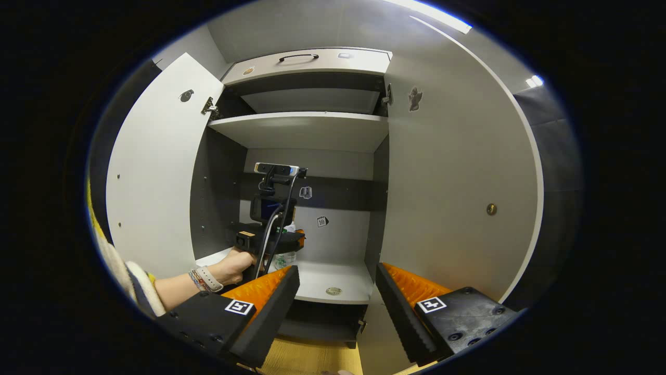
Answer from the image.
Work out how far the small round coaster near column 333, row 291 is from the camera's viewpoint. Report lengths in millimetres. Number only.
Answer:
331
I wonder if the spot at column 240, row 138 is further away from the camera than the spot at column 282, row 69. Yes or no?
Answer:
Yes
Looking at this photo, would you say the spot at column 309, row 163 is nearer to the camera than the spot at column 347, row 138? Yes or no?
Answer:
No
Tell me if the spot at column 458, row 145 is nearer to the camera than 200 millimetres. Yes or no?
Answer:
Yes
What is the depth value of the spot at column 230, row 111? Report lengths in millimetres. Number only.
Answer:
406
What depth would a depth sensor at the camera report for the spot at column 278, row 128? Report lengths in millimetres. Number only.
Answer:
386
